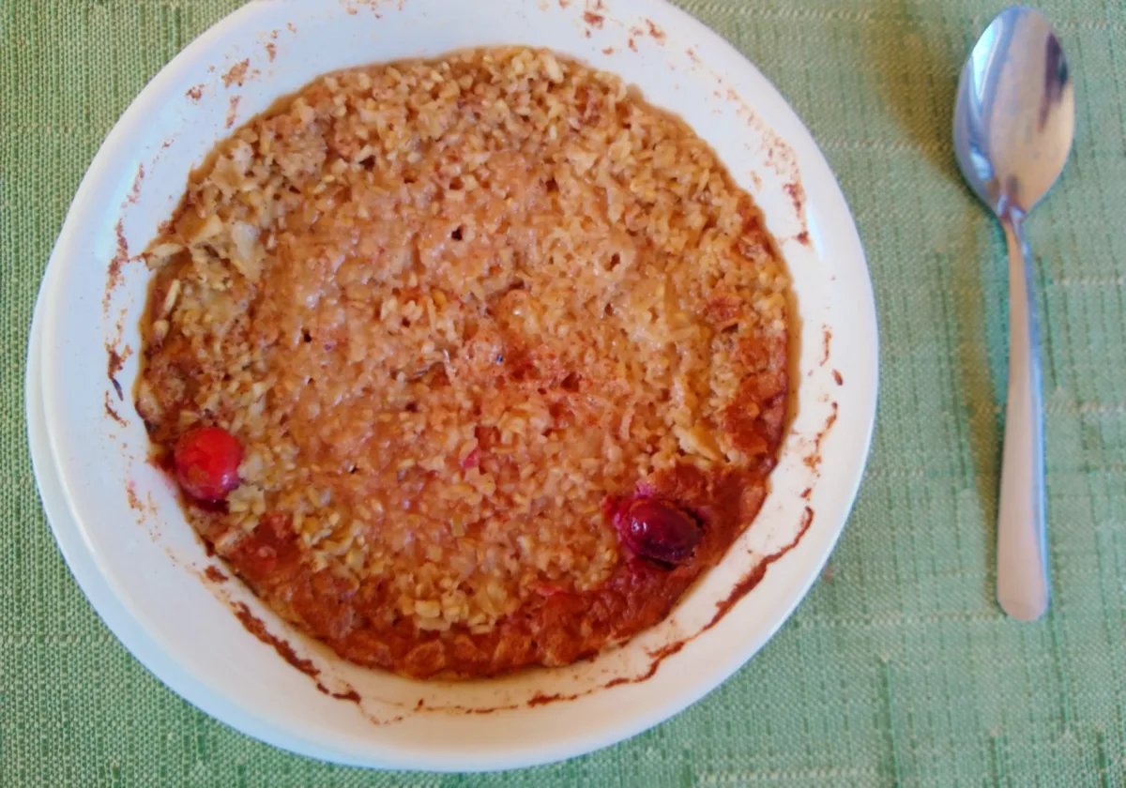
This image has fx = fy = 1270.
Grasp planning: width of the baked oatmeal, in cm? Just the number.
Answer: 13.8
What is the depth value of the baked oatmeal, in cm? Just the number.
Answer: 27.6
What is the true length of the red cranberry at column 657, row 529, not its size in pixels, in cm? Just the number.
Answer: 1.9
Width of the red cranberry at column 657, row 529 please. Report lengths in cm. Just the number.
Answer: 1.2
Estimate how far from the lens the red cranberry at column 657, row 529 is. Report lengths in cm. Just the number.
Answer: 26.9
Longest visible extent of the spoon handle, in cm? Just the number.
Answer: 9.4
